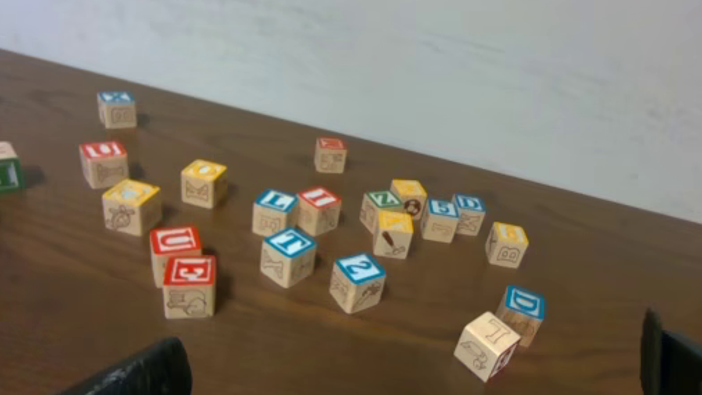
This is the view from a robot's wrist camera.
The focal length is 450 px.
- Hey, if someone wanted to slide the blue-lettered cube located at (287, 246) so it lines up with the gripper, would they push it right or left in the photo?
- Right
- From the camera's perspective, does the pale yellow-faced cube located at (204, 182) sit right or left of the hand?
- Left
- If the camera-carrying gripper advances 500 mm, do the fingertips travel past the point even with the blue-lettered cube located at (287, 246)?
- Yes
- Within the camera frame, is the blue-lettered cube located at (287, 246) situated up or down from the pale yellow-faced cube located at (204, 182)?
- Down
